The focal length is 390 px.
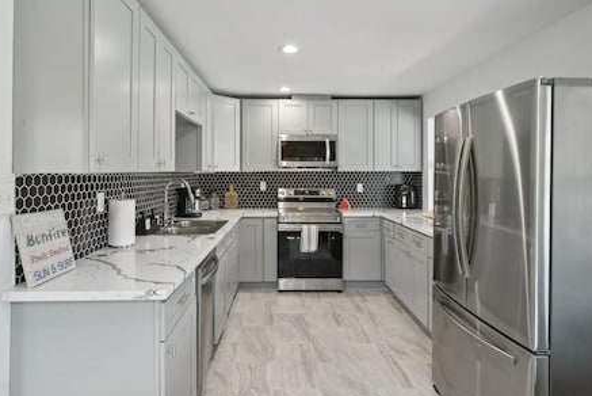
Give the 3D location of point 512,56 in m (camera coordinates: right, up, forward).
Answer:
(1.67, 1.10, 2.98)

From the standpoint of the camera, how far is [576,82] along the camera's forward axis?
1.55 m

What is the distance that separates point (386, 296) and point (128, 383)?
341cm

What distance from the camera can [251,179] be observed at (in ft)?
17.1

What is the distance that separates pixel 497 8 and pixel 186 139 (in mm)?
3111

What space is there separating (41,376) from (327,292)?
3382 mm

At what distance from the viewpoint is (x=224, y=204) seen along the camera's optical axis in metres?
5.15

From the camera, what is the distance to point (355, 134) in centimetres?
494

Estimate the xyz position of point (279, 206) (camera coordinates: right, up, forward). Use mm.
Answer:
(-215, -99, 4950)

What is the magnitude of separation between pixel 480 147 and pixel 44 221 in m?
2.05

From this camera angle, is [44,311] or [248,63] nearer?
[44,311]

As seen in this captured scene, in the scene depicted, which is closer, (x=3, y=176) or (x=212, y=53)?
(x=3, y=176)

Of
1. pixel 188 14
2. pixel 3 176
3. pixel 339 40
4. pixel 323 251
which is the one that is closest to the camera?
pixel 3 176

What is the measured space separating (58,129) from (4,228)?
0.44 metres

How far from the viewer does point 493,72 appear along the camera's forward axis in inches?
128

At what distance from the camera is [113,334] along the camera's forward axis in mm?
1589

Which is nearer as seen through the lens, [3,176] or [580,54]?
[3,176]

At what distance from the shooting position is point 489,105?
71.2 inches

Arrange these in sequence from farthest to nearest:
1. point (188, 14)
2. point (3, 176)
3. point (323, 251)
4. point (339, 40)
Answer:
point (323, 251), point (339, 40), point (188, 14), point (3, 176)

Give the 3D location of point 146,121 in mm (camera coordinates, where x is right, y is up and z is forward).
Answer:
(-898, 464, 2268)

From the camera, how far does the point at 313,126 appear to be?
4897 millimetres

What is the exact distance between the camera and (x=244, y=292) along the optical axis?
4.61 meters

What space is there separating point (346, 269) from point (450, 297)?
2.45m
